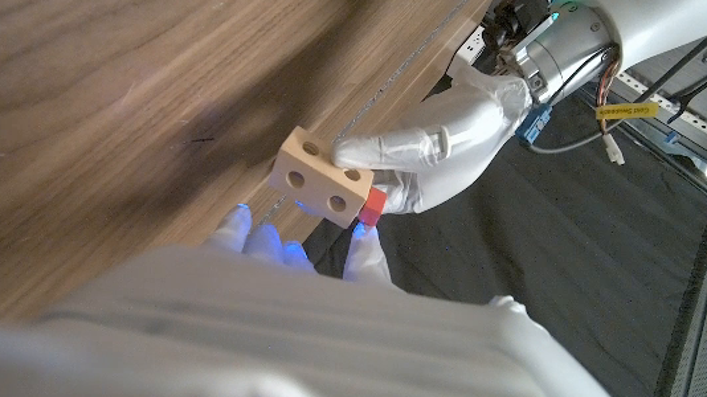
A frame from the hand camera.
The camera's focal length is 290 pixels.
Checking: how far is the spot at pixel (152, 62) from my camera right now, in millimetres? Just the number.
164
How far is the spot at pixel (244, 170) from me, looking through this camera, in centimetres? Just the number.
29.8
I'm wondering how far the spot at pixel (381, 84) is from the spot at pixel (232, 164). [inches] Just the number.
12.4
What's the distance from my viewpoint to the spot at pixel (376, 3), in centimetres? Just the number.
33.8
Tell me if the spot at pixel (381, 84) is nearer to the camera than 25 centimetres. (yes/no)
No
